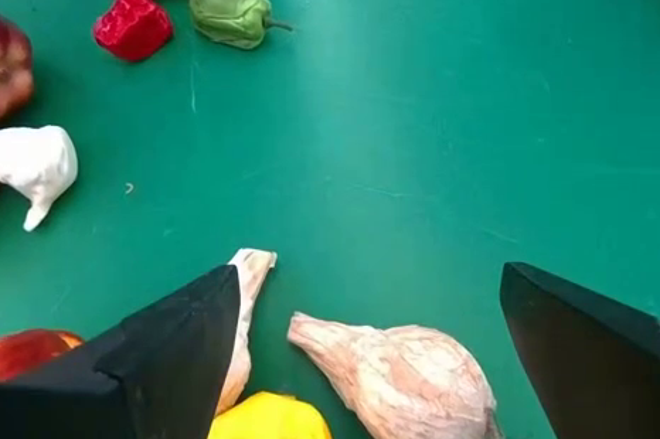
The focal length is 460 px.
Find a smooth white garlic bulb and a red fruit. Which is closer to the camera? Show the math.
Smooth white garlic bulb: at (29, 153), depth ≈ 18.2 cm
Red fruit: at (132, 31), depth ≈ 21.3 cm
Comparison: 18.2 < 21.3
Answer: smooth white garlic bulb
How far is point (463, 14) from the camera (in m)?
0.23
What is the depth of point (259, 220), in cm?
19.5
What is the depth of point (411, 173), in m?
0.20
